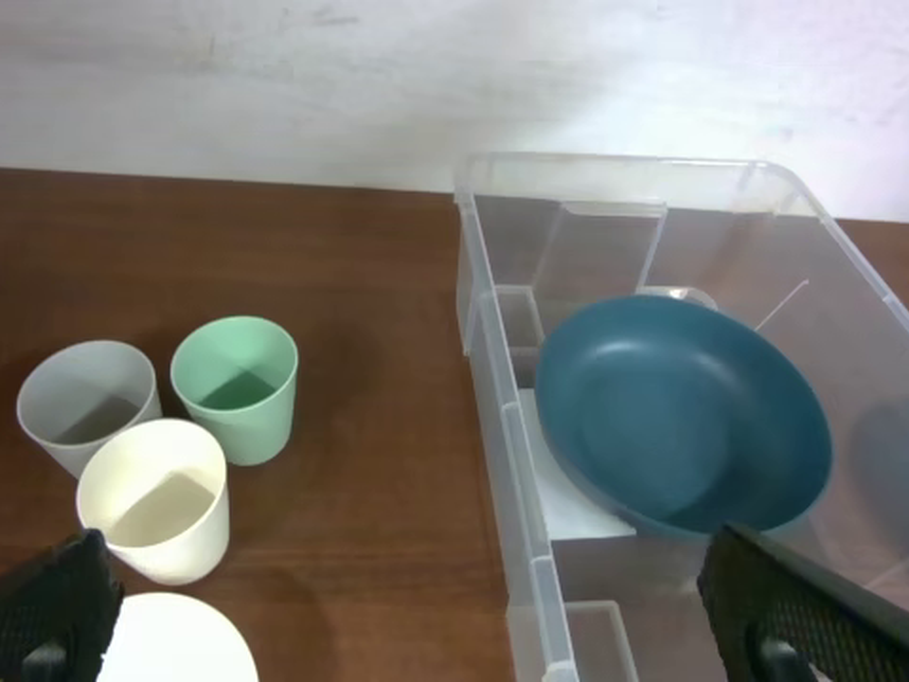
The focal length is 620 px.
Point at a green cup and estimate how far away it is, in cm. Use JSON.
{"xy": [235, 357], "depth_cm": 42.2}
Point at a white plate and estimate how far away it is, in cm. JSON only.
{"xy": [177, 643], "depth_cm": 32.7}
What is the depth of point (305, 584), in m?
0.38
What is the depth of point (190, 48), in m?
0.54
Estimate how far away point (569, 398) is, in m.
0.47
